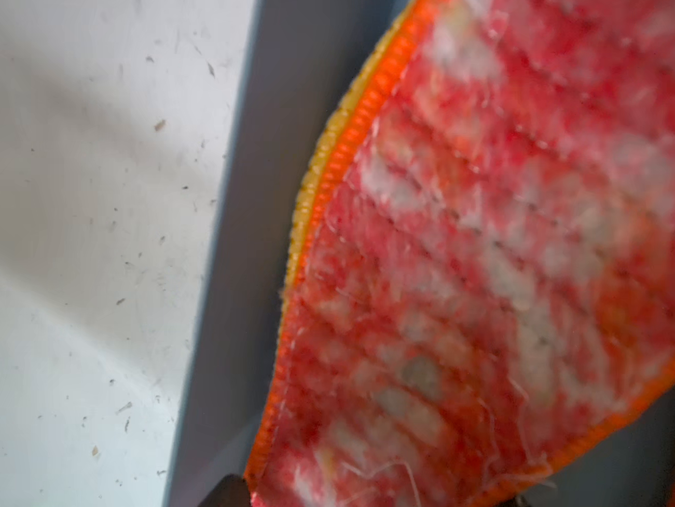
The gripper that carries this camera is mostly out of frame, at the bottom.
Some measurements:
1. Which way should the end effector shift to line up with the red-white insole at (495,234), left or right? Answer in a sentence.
Measured against the claw, the red-white insole at (495,234) lies right.
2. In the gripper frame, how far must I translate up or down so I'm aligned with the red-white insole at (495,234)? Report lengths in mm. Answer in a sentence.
In the wrist view, the vertical jog that puts the tool tip in line with the red-white insole at (495,234) is 65 mm up.
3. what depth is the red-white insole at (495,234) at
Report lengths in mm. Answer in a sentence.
The estimated depth of the red-white insole at (495,234) from the camera is 75 mm.
